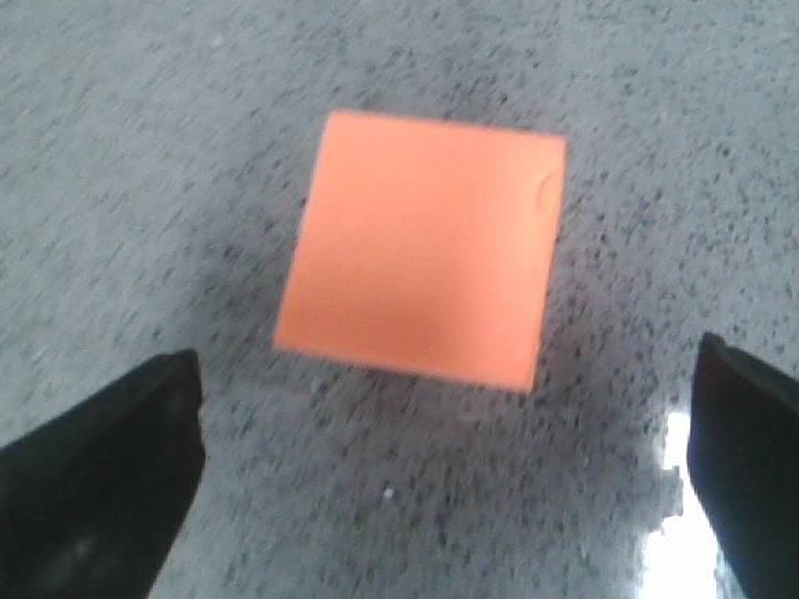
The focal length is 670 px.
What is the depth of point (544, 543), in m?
0.198
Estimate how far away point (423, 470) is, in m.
0.207
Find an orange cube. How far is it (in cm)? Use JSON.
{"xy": [420, 267], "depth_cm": 16.0}
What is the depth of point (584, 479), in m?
0.201
